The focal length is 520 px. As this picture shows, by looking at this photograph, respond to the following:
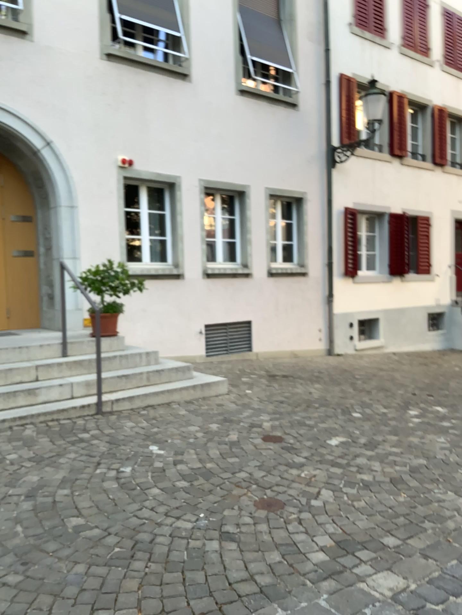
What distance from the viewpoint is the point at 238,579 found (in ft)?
7.93

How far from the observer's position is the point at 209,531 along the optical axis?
2.80 m

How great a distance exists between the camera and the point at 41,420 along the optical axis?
4785 millimetres

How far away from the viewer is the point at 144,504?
10.1 ft

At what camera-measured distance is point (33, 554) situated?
252cm

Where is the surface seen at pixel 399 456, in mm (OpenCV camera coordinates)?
(1280, 1178, 3900)

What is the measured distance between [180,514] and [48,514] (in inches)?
29.5

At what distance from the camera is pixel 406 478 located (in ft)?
12.0

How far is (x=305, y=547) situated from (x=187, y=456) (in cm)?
145

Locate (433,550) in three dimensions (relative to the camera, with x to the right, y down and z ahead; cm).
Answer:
(106, 130, 269)

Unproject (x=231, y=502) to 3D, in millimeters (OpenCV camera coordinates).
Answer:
(6, 1237, 3166)

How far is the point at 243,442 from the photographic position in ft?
13.8

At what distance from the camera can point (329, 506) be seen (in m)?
3.16

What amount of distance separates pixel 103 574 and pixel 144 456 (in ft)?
4.94

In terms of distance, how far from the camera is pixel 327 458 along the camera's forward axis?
12.7ft
